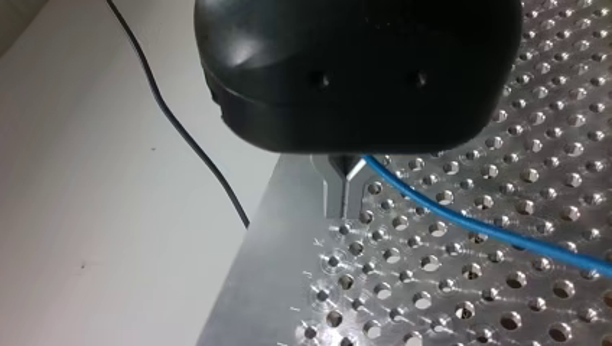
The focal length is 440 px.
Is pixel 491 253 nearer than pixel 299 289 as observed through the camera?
Yes

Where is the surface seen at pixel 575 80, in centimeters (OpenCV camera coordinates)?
(15.6, -6.3, 26.0)

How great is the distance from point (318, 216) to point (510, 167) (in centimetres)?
11.1

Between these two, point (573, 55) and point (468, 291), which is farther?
point (573, 55)

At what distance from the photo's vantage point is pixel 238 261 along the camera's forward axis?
0.262m

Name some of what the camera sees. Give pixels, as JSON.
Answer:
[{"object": "black wire", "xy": [186, 136]}, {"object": "blue cable", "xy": [469, 219]}]

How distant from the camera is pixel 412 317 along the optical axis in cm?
21.6

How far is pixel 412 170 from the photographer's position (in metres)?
0.260

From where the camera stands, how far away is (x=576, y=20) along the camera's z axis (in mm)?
283

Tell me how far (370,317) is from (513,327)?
0.066 metres

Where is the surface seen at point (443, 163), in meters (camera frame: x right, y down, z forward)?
(0.077, -0.013, 0.256)

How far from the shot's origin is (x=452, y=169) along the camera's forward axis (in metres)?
0.253

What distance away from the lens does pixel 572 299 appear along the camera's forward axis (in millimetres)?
199

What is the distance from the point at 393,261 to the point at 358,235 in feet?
0.082

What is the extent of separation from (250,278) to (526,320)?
143 mm

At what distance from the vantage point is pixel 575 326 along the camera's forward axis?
193 millimetres

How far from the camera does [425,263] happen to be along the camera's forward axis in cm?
22.9

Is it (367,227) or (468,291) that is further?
(367,227)
